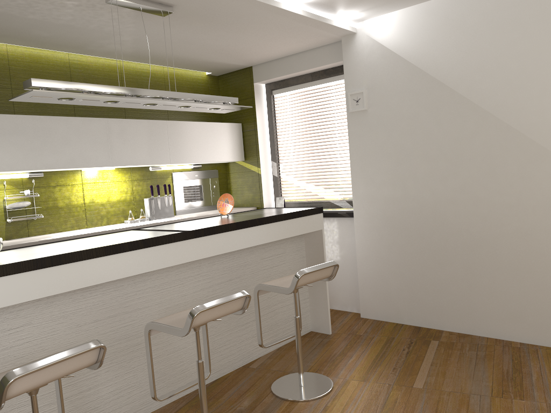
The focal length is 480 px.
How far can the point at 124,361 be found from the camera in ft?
9.53

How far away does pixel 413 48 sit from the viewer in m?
4.01

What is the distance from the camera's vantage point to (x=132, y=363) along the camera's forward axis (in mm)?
2950

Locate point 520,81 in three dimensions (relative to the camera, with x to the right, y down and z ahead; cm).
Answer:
(180, -92, 351)

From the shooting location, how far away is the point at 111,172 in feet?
15.2

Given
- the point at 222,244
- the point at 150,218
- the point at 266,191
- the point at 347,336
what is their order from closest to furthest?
the point at 222,244
the point at 347,336
the point at 150,218
the point at 266,191

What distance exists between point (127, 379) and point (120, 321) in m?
0.37

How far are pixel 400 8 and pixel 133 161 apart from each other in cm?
272

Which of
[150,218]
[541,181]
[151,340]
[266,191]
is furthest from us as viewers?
[266,191]

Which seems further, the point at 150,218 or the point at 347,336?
the point at 150,218

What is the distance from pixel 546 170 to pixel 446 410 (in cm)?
187

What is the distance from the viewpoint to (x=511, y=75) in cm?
354

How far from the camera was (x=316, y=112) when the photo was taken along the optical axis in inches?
200

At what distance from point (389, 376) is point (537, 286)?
4.41 ft

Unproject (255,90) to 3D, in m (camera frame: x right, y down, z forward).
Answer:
(-0.22, -1.31, 5.38)

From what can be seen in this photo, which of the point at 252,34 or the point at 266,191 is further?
the point at 266,191

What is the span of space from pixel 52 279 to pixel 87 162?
1930 millimetres

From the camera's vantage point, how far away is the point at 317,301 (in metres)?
4.26

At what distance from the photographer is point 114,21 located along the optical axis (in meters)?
3.53

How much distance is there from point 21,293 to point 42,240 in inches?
61.1

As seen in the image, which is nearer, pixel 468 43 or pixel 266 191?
pixel 468 43

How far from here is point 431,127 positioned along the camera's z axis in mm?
3976

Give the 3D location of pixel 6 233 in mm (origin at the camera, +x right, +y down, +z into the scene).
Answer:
(-2203, 222, 3904)
